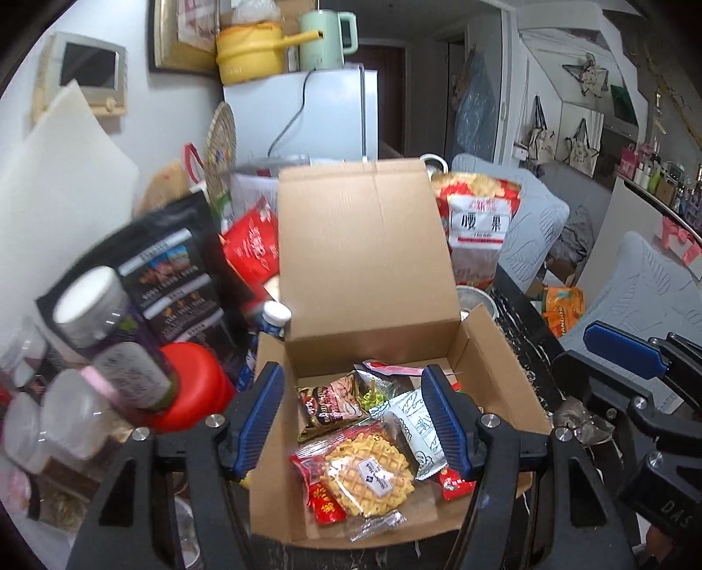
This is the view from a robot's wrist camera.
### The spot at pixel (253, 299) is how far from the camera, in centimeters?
about 31.9 centimetres

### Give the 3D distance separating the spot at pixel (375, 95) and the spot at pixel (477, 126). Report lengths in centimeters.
about 134.1 centimetres

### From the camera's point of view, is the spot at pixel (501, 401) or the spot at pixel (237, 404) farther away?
the spot at pixel (501, 401)

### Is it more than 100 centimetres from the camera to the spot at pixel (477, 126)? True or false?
true

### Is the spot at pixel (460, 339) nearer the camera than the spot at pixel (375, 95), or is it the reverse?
the spot at pixel (460, 339)

